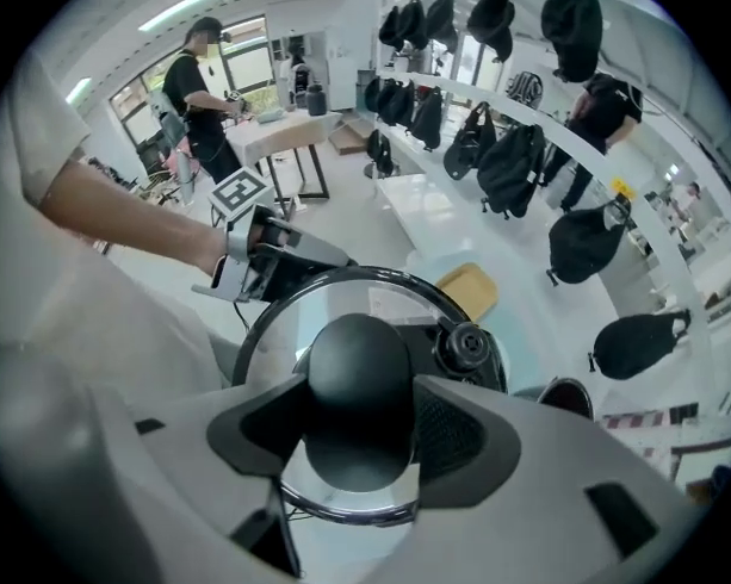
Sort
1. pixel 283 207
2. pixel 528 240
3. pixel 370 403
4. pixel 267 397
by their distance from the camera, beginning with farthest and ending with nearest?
pixel 283 207
pixel 528 240
pixel 370 403
pixel 267 397

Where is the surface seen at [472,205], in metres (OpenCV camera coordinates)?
(0.408, -0.327, 0.586)

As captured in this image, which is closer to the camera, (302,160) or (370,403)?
(370,403)

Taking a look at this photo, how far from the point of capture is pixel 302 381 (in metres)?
0.095

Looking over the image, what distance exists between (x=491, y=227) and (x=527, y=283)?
0.229 meters

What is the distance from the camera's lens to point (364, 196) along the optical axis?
162.5cm

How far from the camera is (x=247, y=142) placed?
751mm

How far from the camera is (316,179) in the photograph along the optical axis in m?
1.684

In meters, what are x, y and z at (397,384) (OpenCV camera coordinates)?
(0.019, 0.054, 0.097)

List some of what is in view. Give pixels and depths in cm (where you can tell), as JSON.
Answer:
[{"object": "black round knob", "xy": [357, 378], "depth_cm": 9.7}, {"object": "lid", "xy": [344, 299]}]

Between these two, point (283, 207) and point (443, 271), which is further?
point (283, 207)

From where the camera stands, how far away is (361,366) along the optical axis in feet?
0.324

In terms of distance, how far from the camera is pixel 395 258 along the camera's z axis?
4.316ft

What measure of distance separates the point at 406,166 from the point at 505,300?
1713mm

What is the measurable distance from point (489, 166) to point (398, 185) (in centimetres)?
112.0

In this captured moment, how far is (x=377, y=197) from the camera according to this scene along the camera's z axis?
63.56 inches

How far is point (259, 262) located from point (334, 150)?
2741 mm

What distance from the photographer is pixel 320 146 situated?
2.195 metres
